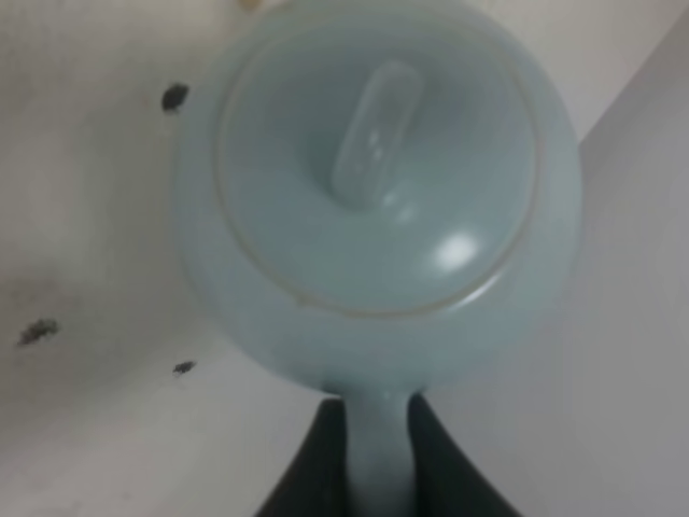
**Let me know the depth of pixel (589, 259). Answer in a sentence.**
The depth is 440 mm.

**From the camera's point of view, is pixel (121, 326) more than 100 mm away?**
Yes.

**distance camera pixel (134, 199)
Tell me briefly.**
Somewhere near 197 mm.

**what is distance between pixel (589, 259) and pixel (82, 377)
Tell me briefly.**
About 334 mm.

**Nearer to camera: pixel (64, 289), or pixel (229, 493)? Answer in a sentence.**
Pixel (64, 289) is in front.

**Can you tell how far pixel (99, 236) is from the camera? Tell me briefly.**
Roughly 196 mm.

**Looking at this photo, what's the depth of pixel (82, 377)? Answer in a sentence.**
It's roughly 225 mm from the lens.

